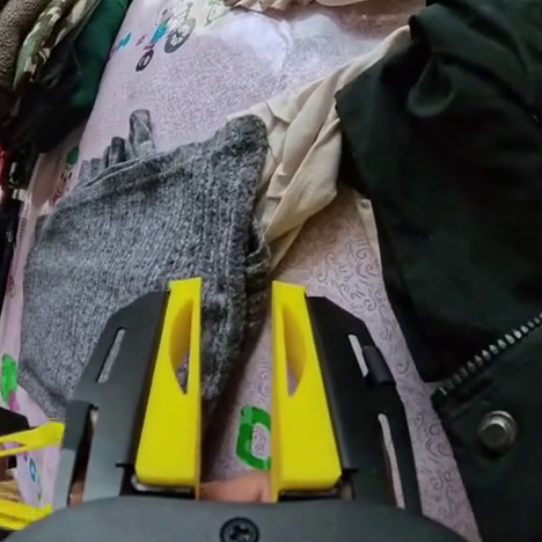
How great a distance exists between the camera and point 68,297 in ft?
1.455

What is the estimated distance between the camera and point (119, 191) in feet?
1.360

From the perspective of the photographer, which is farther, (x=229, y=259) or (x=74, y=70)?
(x=74, y=70)

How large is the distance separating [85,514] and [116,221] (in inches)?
17.35

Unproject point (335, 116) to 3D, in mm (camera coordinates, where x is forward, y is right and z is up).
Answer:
(223, 49, 112)

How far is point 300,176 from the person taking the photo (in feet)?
0.759

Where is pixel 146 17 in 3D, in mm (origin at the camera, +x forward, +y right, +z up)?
(583, -265, 588)

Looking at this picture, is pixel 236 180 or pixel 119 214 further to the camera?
pixel 119 214

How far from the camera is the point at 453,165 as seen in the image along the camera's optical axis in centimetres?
15.4

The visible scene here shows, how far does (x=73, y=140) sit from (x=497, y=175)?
0.864 meters

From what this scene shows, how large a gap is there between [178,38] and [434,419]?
613 mm

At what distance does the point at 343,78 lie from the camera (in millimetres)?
220

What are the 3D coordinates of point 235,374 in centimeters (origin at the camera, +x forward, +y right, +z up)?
(27.3, -2.9, -9.0)

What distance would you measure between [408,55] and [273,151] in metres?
0.133

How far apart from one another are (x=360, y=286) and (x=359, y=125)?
0.108m

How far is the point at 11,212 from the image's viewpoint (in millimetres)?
974

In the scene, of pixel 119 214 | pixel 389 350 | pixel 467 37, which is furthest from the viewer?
pixel 119 214

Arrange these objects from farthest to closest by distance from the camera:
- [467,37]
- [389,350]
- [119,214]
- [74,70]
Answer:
[74,70] → [119,214] → [389,350] → [467,37]

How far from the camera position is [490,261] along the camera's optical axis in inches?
5.42

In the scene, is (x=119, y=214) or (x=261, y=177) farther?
(x=119, y=214)

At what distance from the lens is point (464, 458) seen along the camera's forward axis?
0.110m

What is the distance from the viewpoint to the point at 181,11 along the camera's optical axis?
19.01 inches

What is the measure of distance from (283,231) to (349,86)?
0.380ft
